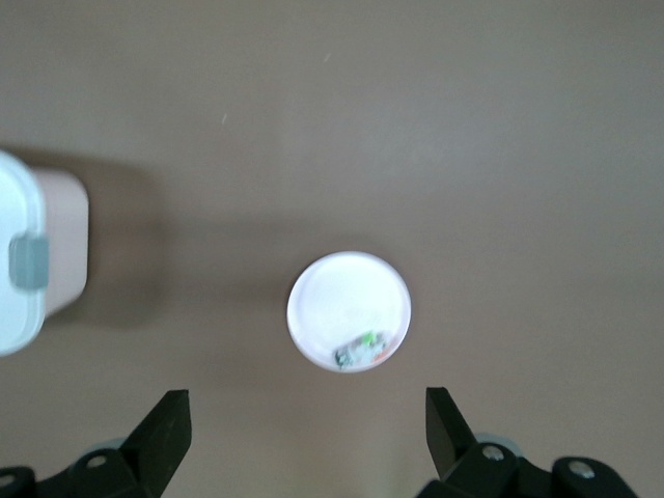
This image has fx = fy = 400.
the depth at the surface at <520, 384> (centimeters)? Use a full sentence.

In camera coordinates, the surface at <520, 384> has a depth of 64.1 cm.

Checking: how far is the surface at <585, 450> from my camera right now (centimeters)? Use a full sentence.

Seen from the camera, the surface at <585, 450> lies at a depth of 66.1 cm.

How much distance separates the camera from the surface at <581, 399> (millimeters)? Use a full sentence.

The distance from the camera to the surface at <581, 399> is 645 mm.

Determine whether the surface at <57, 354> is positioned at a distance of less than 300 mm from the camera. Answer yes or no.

no

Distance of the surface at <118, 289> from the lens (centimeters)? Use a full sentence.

The camera sees the surface at <118, 289> at a depth of 61.8 cm.

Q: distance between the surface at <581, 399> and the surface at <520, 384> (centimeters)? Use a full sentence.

Going straight from the surface at <581, 399> to the surface at <520, 384> covers 10.6 cm.

